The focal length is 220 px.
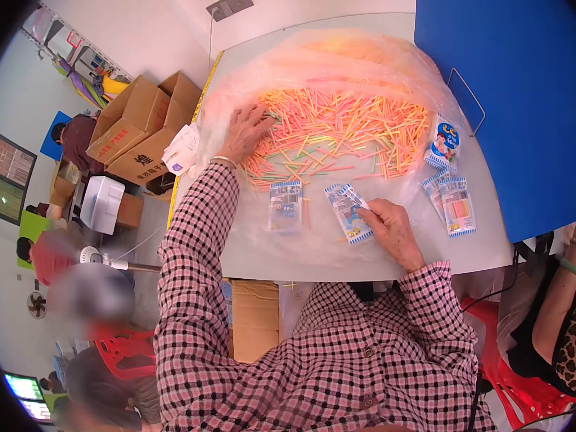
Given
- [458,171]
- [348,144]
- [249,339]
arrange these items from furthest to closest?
[249,339] → [348,144] → [458,171]

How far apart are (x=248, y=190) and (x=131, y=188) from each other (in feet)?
5.466

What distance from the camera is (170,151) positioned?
50.2cm

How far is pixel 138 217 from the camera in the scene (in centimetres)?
156.0

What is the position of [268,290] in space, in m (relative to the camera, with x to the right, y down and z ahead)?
(-0.052, 0.191, 0.548)

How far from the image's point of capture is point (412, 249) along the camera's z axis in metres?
0.279

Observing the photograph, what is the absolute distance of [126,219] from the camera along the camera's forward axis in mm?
1424

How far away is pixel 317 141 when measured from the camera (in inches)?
17.56

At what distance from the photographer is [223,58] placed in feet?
2.291

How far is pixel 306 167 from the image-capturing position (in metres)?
0.443

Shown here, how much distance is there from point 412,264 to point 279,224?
0.836 ft

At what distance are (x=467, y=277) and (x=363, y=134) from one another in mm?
829

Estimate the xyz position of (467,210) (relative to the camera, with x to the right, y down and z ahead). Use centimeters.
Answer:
(31.2, -0.9, 29.4)

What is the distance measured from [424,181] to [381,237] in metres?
0.145

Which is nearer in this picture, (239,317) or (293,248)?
(293,248)

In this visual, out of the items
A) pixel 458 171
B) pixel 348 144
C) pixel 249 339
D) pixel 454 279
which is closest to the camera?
pixel 458 171

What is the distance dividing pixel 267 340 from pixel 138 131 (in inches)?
32.77

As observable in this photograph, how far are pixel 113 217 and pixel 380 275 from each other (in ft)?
5.759

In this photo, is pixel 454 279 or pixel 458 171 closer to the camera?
pixel 458 171

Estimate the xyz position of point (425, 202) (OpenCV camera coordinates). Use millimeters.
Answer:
(241, -24, 335)

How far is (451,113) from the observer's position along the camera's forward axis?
0.274 meters

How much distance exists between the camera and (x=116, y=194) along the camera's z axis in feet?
4.216

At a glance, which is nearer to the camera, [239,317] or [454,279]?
[239,317]
